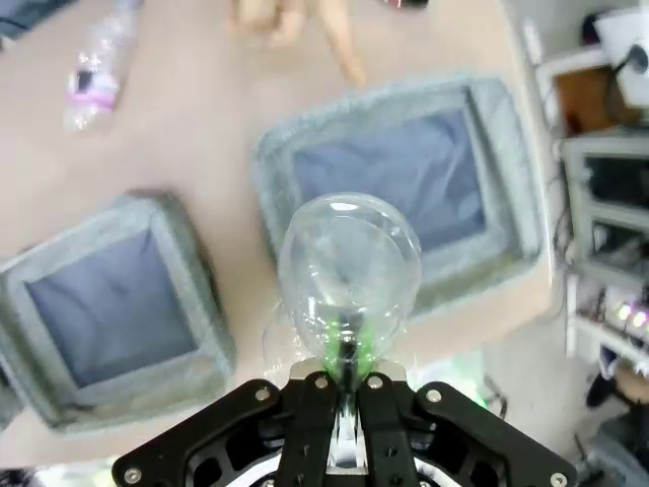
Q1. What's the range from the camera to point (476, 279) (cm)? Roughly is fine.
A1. It's 40 cm away.

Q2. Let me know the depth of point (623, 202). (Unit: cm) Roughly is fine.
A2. 126 cm or so.

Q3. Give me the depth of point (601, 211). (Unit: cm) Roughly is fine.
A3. 125 cm from the camera.

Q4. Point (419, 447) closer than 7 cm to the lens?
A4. no

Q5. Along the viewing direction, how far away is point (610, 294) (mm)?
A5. About 1633 mm.

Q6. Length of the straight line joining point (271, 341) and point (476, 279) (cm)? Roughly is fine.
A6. Looks like 25 cm.

